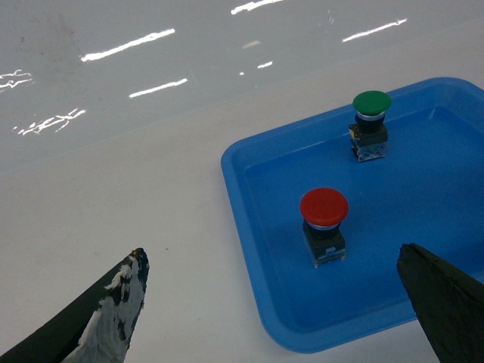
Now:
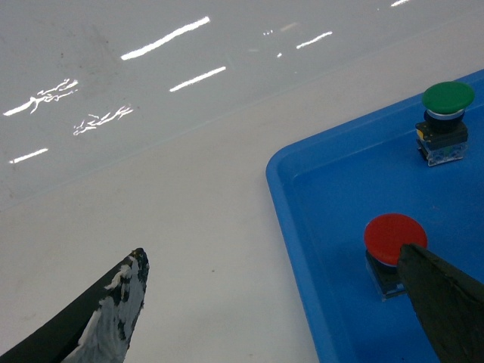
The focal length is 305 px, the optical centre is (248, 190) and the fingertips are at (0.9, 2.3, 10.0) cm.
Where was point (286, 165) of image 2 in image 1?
[240, 156]
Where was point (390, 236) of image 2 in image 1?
[321, 204]
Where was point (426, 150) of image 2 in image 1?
[357, 148]
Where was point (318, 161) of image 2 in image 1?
[267, 155]
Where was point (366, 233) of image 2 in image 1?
[302, 202]
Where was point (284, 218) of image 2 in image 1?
[236, 202]
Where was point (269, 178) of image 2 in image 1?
[224, 167]
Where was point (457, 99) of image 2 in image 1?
[378, 103]
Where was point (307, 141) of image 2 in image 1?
[259, 136]
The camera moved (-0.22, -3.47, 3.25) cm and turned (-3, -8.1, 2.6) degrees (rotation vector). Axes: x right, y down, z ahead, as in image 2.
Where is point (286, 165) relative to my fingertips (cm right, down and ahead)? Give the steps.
In image 1: (240, 156)
Lens distortion: small
Without the rotation = (240, 156) rotated by (3, 8.1, -2.6) degrees = (281, 139)
Disparity in y = 139 − 165 = -26 px
Pixels from centre = 139 − 190 = -51 px
Depth = (focal length × move down − pixels from centre × move ahead) / disparity = (305 × (-3.47) − (-51) × 3.25) / (-26) = (-1058.35 − (-165.75)) / (-26) = -892.6 / (-26) = 34.3 cm
Right of the camera = (x − centre x) × depth / focal length = (286 − 248) × 34.3 / 305 = 4.3 cm
Down from the camera = (y − centre y) × depth / focal length = (165 − 190) × 34.3 / 305 = -2.8 cm
From the fingertips = (right, down, depth) − fingertips = (4.3, -2.8, 34.3) − (0.9, 2.3, 10.0) = (3.4, -5.1, 24.3) cm
Would closing now pinch that exact spot? no
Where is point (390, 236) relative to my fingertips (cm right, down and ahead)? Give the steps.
In image 1: (321, 204)
Lens distortion: small
Without the rotation = (321, 204) rotated by (3, 8.1, -2.6) degrees = (369, 184)
Disparity in y = 184 − 236 = -52 px
Pixels from centre = 184 − 190 = -6 px
Depth = (focal length × move down − pixels from centre × move ahead) / disparity = (305 × (-3.47) − (-6) × 3.25) / (-52) = (-1058.35 − (-19.5)) / (-52) = -1038.85 / (-52) = 20.0 cm
Right of the camera = (x − centre x) × depth / focal length = (390 − 248) × 20.0 / 305 = 9.3 cm
Down from the camera = (y − centre y) × depth / focal length = (236 − 190) × 20.0 / 305 = 3.0 cm
From the fingertips = (right, down, depth) − fingertips = (9.3, 3.0, 20.0) − (0.9, 2.3, 10.0) = (8.4, 0.7, 10.0) cm
Would closing now pinch that exact spot? no
